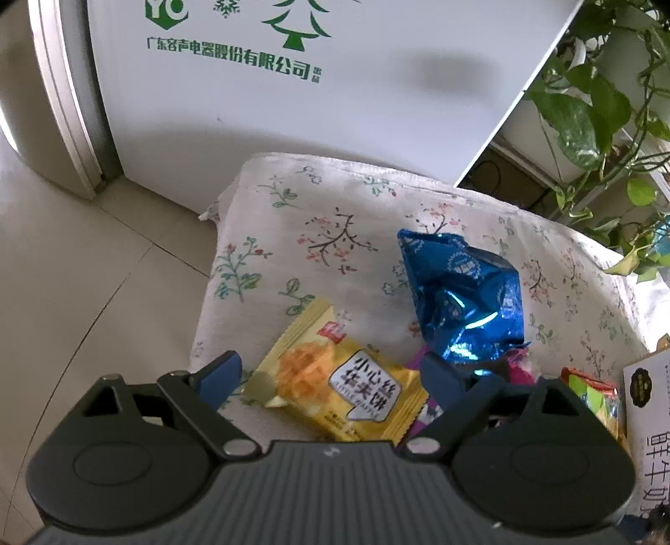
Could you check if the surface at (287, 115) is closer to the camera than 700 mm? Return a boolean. True
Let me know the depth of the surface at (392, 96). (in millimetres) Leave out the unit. 224
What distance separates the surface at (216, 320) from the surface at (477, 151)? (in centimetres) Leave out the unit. 24
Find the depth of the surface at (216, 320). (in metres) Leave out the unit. 0.17
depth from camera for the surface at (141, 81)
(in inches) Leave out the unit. 11
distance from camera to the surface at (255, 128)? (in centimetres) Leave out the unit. 30
